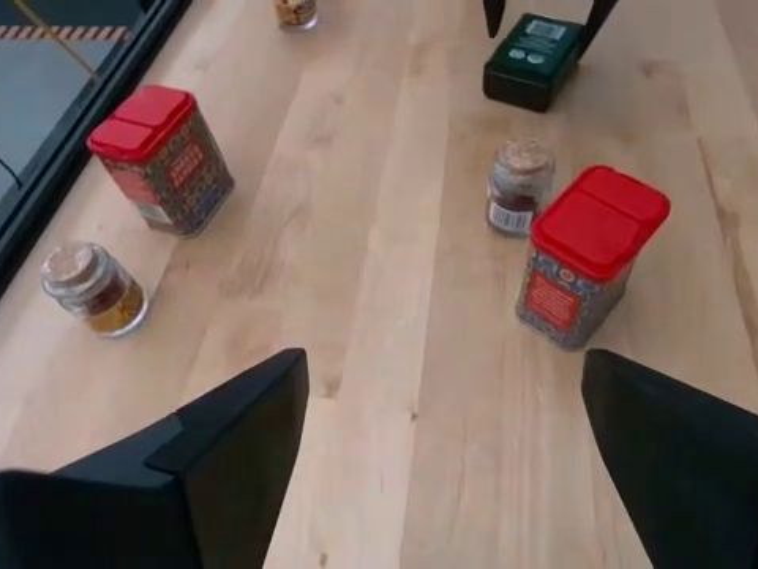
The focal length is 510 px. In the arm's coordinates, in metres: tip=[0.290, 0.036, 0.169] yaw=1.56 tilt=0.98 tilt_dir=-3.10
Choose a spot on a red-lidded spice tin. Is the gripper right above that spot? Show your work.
Red-lidded spice tin: pixel (602, 220)
Going straight down, the gripper lands at: (446, 539)
Gap right in the image ≈ 0.083 m
Gap up in the image ≈ 0.124 m
Image right, in the arm's axes = (cos(yaw), sin(yaw)) = (cos(1.56), sin(1.56)) = (0.011, 1.000)
Image up, in the arm's axes = (-sin(yaw), cos(yaw)) = (-1.000, 0.011)
Move = gap right × image right + gap up × image up = 0.083 × (0.011, 1.000) + 0.124 × (-1.000, 0.011) = (-0.123, 0.084) m
Goal = tip + move = (0.290, 0.036) + (-0.123, 0.084) = (0.167, 0.120) m
Length of the move = √((-0.123)² + 0.084²) = 0.149 m
Lined up (within 0.02 m)? 0.149 ≥ 0.02, so no
